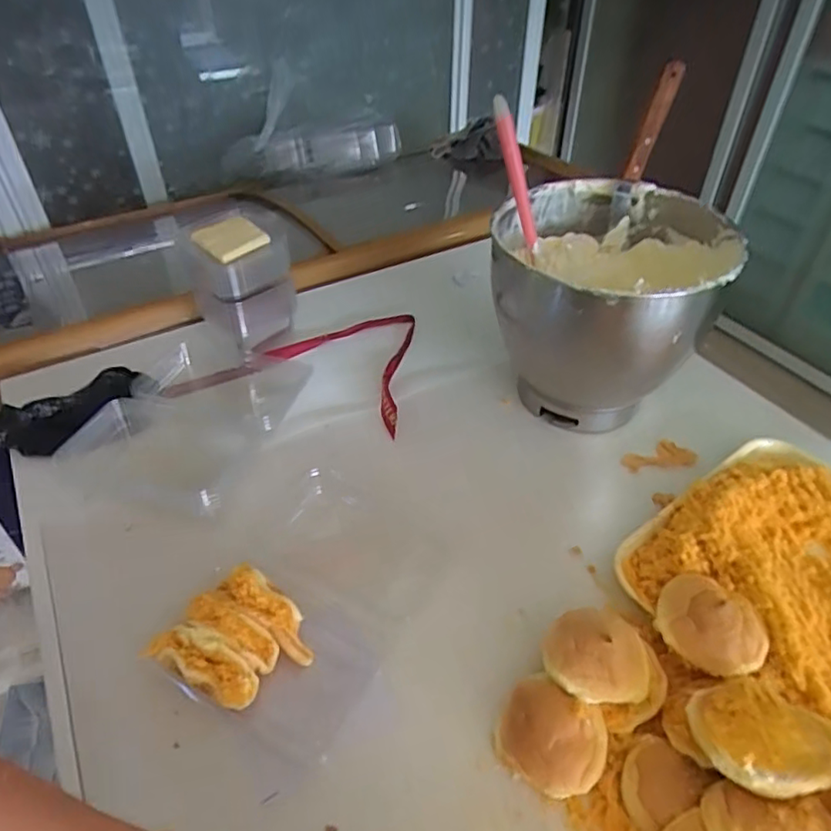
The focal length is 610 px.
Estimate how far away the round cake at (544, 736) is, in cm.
44.8
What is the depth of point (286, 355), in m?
0.783
